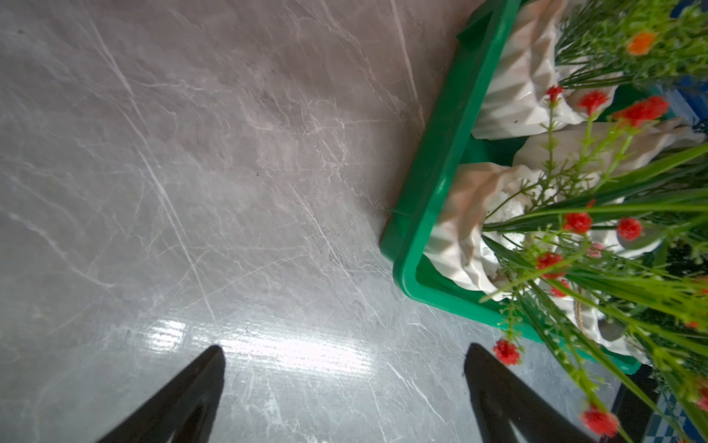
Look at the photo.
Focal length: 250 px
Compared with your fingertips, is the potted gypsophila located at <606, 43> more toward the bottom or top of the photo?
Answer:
The potted gypsophila located at <606, 43> is nearer the top of the photo than the fingertips.
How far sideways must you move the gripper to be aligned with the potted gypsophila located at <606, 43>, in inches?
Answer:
It comes to 5.2 in right.
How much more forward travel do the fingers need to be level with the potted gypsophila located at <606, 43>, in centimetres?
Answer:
Approximately 8.9 cm.
